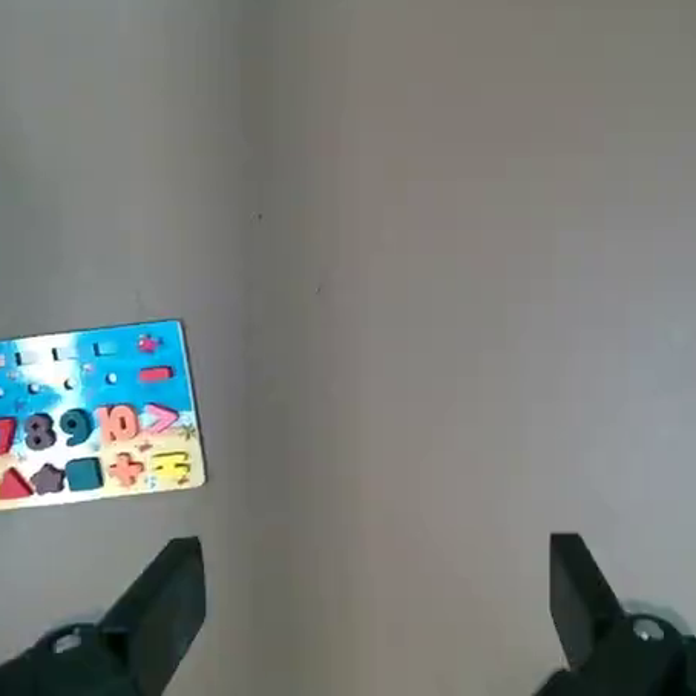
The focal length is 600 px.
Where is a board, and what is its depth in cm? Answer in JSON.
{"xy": [60, 419], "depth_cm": 61.5}
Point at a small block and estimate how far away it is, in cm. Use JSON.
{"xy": [83, 472], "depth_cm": 62.1}
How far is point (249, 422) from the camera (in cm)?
62.4
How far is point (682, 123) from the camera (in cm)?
60.1
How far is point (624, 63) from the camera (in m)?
0.595
